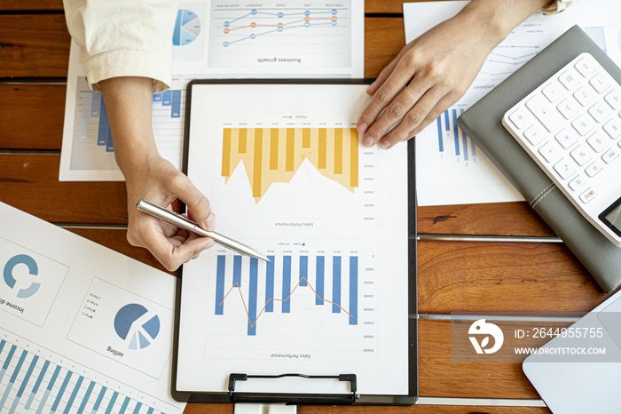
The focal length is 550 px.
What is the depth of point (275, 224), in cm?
55.7
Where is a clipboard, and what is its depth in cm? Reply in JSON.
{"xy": [296, 258], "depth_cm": 55.0}
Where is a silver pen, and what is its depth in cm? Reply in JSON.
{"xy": [196, 228], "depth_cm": 51.4}
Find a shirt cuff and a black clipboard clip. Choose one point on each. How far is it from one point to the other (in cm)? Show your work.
Shirt cuff: at (129, 67), depth: about 54.4 cm
Black clipboard clip: at (293, 397), depth: about 52.5 cm
Difference across the image: about 35.7 cm
Depth difference = 54.4 - 52.5 = 1.9 cm
Total distance = sqrt(difference across the image^2 + depth difference^2) = sqrt(35.7^2 + 1.9^2) = 35.8 cm
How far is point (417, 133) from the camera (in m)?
0.56
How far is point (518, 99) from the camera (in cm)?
55.1
